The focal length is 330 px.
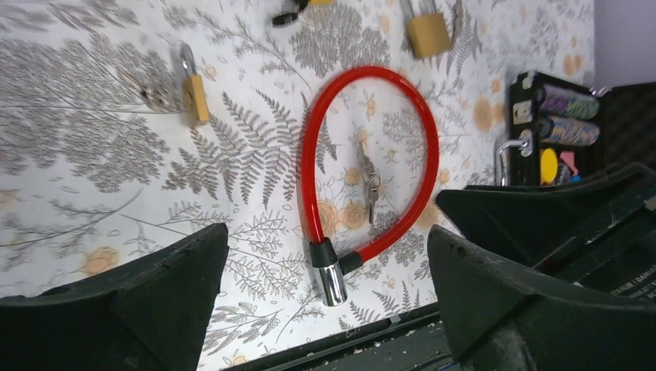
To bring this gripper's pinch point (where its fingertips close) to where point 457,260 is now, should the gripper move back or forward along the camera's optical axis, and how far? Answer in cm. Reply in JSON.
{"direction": "back", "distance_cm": 3.8}

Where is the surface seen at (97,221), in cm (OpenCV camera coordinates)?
(-15.8, 2.2, 22.4)

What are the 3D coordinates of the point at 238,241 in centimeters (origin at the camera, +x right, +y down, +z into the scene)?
(-7.5, 4.4, 27.6)

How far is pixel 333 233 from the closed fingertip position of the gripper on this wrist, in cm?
17.8

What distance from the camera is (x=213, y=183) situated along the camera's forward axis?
265mm

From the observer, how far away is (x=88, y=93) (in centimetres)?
22.2

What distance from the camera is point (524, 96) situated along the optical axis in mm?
461

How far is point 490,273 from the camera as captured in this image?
0.09m

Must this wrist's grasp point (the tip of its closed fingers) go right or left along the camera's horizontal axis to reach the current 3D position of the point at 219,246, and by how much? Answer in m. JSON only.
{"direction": "left", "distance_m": 0.044}

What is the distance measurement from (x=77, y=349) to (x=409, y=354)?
0.38 metres

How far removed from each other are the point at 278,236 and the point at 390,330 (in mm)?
175

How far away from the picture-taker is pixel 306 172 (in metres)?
0.30

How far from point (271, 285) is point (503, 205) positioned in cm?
19.6

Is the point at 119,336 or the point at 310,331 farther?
the point at 310,331

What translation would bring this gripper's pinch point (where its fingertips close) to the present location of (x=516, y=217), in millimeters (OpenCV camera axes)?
(127, 0, 71)

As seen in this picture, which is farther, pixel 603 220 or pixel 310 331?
pixel 310 331

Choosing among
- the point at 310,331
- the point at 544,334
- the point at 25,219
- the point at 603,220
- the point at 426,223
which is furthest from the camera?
the point at 426,223

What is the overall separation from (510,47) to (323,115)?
36.1 cm

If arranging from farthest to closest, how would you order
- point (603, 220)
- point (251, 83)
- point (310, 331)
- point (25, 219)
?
point (310, 331), point (251, 83), point (25, 219), point (603, 220)

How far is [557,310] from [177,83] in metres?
0.27

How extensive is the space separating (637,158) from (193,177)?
687 millimetres

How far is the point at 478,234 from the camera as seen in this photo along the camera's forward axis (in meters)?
0.24

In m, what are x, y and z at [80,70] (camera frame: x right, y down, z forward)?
(-0.166, -0.079, 0.220)

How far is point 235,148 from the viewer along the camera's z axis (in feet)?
0.90

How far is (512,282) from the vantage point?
81 mm

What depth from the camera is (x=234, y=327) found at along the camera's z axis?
0.27 m

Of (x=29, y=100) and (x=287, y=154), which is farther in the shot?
(x=287, y=154)
